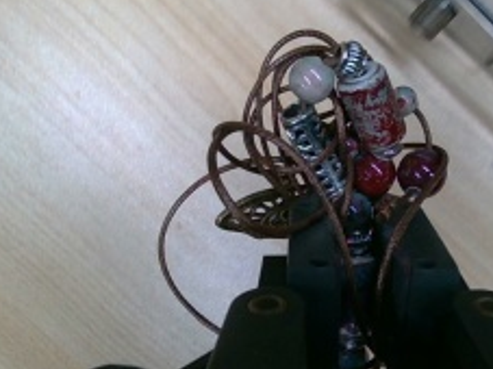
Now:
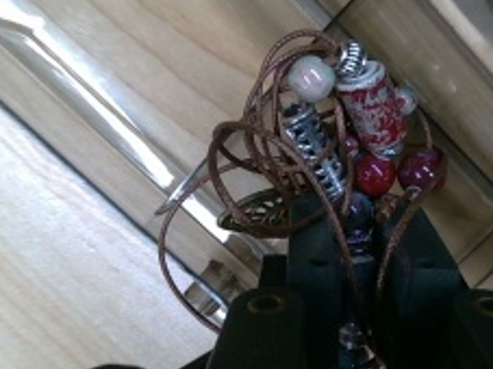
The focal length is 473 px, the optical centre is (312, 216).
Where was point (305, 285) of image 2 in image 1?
on the gripper
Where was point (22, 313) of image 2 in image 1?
[178, 24]
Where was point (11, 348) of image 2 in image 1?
[166, 60]
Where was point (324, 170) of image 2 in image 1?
moved
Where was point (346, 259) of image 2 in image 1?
on the gripper
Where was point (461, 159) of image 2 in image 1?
out of view
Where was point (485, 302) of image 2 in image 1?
on the gripper
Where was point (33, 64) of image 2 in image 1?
out of view
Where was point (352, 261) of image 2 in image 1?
on the gripper
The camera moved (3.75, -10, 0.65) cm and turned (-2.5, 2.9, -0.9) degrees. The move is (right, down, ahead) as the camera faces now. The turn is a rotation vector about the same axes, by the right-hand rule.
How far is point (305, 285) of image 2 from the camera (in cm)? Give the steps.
In image 1: it moves with the camera, so can't triangulate
Depth: about 8.0 cm
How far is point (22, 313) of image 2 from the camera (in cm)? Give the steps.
In image 1: (178, 24)
Lens distortion: small
With the camera's turn undone = (178, 24) rotated by (2.5, -2.9, 0.9) degrees = (152, -6)
Parallax in y = -6 - 313 = -319 px
Pixels from centre = -6 - 216 = -222 px
Depth = (focal length * move down - pixels from centre * move ahead) / parallax = (473 * (-10) - (-222) * 0.65) / (-319) = (-4730 - (-144.3)) / (-319) = -4585.7 / (-319) = 14.4 cm
